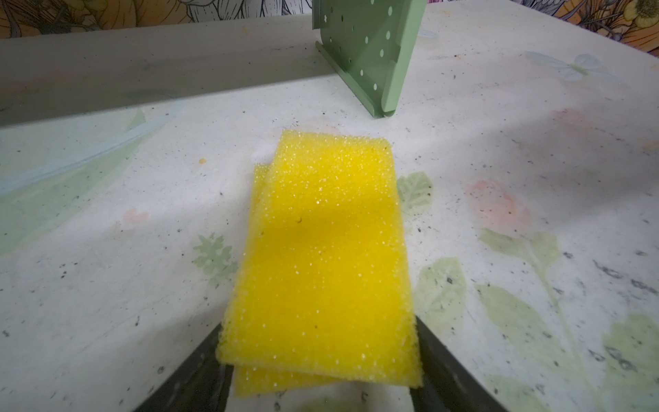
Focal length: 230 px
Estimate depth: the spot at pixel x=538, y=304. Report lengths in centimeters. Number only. 13.2
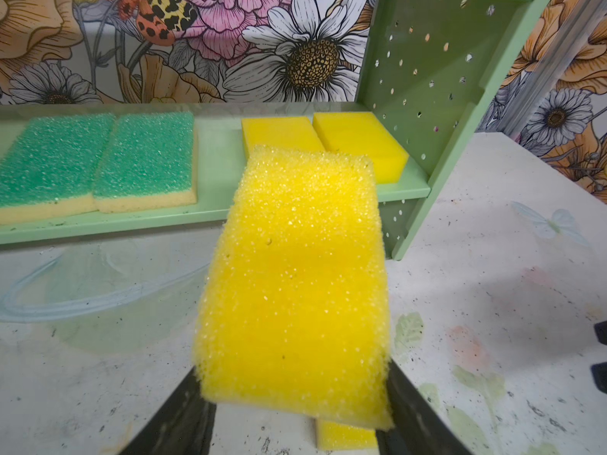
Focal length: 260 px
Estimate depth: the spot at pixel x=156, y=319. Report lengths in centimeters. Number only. 27.3
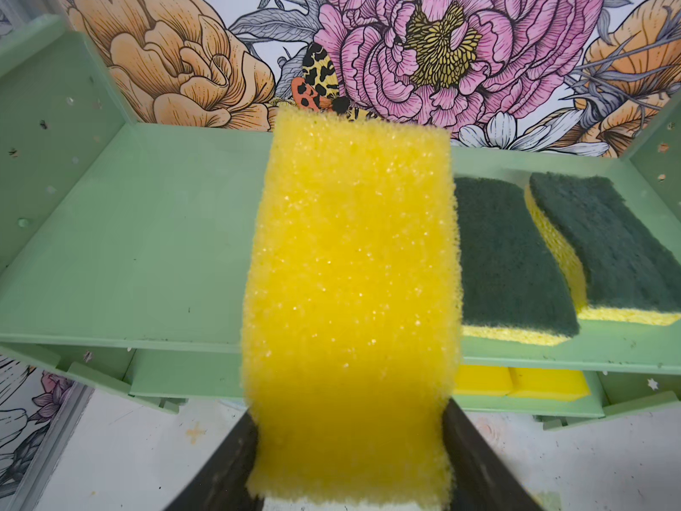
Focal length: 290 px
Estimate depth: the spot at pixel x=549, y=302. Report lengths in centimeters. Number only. 16.0
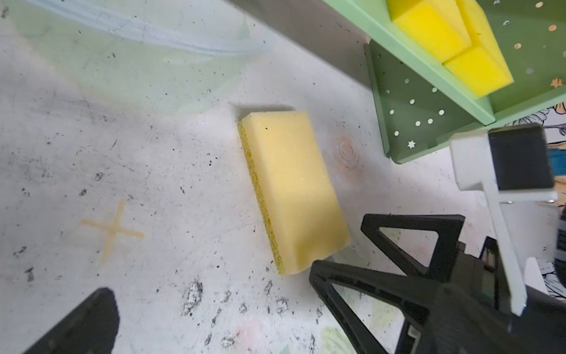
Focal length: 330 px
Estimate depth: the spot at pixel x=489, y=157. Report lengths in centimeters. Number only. 18.0
